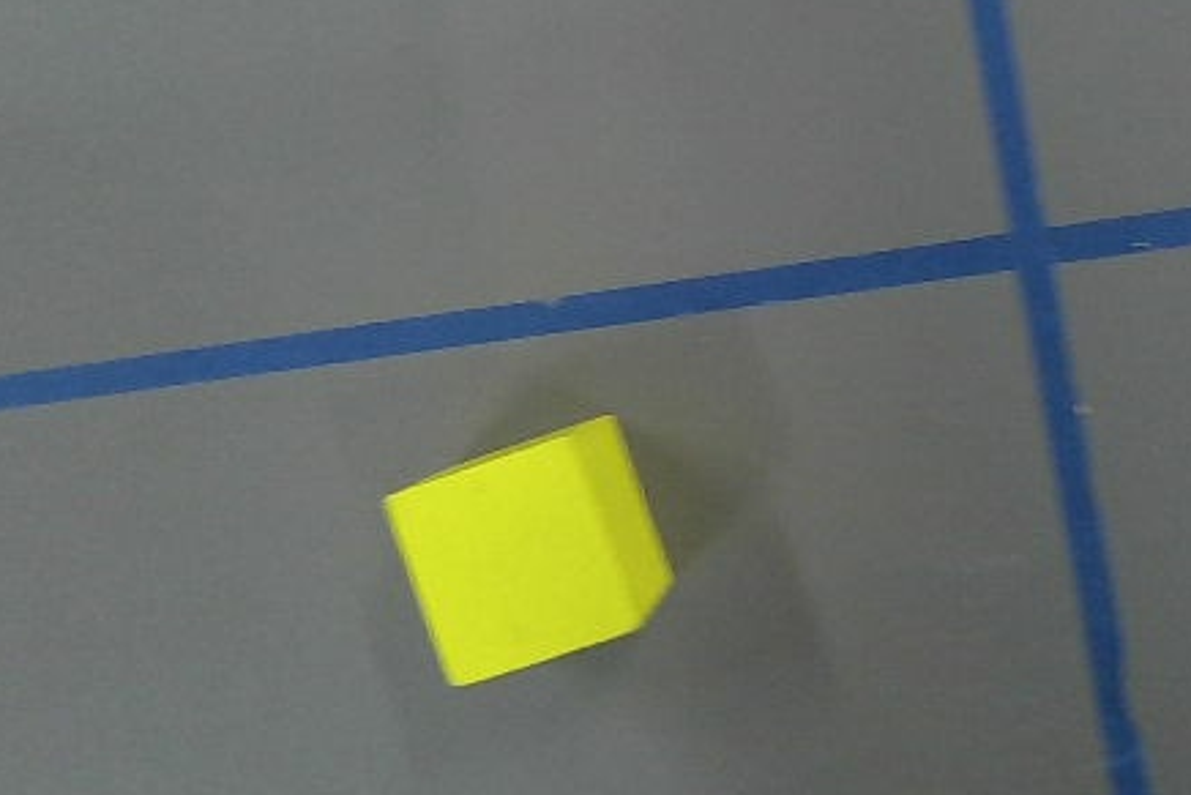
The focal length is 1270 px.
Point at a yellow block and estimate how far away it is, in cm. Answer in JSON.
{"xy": [528, 542], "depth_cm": 30.3}
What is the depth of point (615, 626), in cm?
30.0
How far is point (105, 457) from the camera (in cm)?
36.9
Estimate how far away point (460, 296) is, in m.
0.358
